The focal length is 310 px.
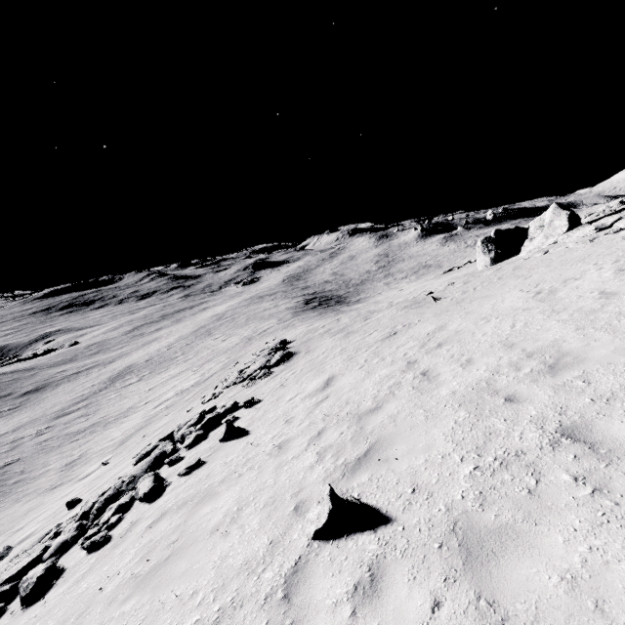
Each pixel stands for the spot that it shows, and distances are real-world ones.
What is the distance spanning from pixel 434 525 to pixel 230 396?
45.9ft

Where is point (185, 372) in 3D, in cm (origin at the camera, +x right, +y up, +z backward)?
(-1333, -628, -3269)

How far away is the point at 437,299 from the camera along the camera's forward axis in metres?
18.7

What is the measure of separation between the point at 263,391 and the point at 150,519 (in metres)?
7.18

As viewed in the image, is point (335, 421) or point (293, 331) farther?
point (293, 331)

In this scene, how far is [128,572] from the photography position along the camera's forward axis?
5.91m

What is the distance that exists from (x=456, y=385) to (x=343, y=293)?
54123mm

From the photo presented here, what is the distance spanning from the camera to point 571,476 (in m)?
3.67

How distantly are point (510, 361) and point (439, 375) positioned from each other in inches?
61.9

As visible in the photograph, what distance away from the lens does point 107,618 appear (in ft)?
16.3

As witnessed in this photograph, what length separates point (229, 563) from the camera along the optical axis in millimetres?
4848

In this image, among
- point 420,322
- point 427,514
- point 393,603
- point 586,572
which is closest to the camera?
point 586,572

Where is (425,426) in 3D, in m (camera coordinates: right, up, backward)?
(2.14, -2.16, -5.93)

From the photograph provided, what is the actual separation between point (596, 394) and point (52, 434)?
3492cm

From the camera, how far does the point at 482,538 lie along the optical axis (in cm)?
340

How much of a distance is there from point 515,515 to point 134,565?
6770mm

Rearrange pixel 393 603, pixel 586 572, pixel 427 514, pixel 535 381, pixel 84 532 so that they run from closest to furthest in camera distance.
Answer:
pixel 586 572
pixel 393 603
pixel 427 514
pixel 535 381
pixel 84 532

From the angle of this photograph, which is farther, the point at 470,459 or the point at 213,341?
the point at 213,341

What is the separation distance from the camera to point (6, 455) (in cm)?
2388

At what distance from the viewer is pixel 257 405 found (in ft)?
41.7

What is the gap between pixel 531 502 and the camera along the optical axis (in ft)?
11.6

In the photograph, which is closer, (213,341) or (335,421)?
(335,421)

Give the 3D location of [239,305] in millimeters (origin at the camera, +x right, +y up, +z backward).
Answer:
(-17243, 1736, -74062)
